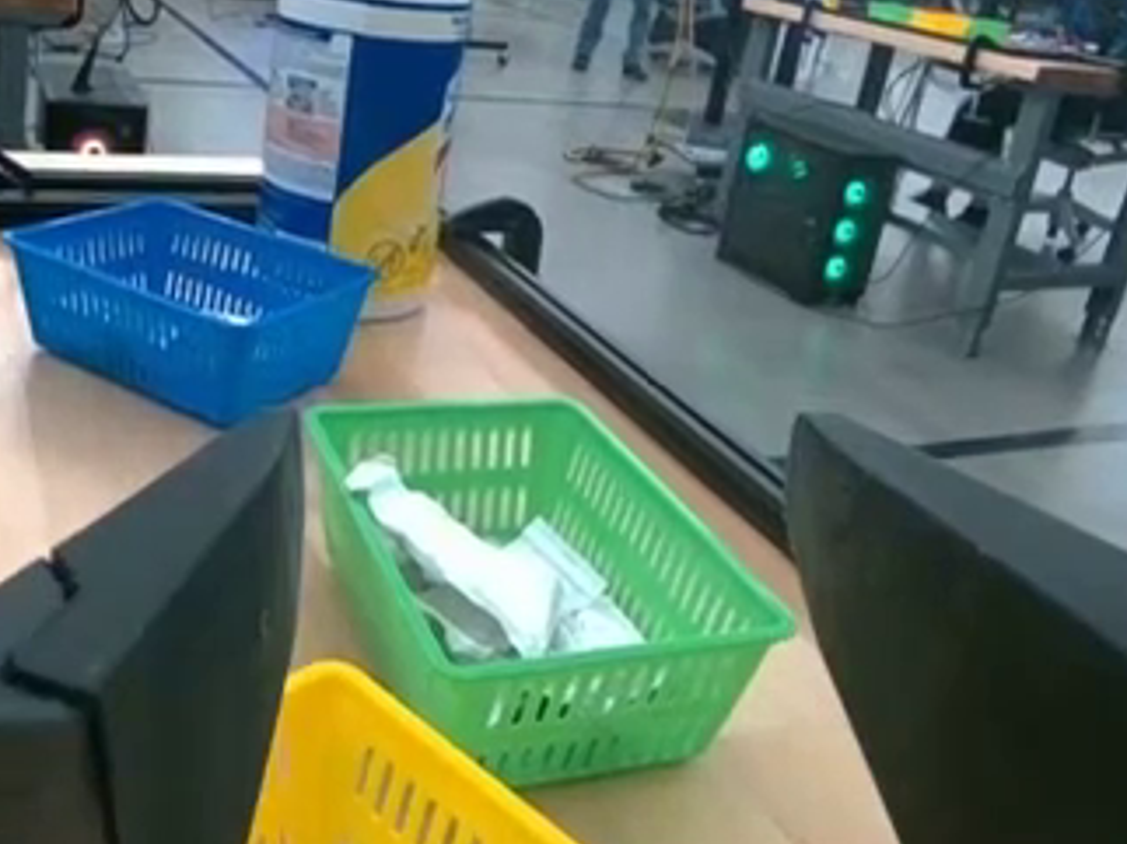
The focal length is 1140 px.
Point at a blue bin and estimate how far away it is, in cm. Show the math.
Position in the image: (180, 334)
Edge pixels: (11, 250), (340, 359)
Span in the image = sqrt((340 - 11)**2 + (359 - 250)**2) = 347 px
Physical span ~ 16.8 cm
Distance = focal length * physical span / span in the image = 1140 * 16.8 / 347 = 55.2 cm
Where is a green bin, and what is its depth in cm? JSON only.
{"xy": [558, 719], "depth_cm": 33.6}
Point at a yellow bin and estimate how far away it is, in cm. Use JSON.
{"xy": [397, 831], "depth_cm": 26.9}
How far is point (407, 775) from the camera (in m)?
0.266
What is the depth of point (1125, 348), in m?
3.030
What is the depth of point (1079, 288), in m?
3.406
